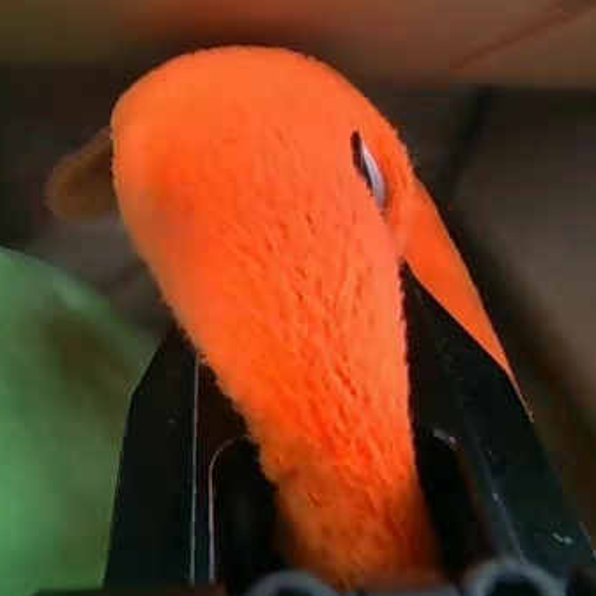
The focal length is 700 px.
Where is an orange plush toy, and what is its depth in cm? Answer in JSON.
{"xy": [267, 193], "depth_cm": 6.6}
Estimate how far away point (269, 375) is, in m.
0.062
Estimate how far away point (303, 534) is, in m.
0.060
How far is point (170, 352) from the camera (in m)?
0.080
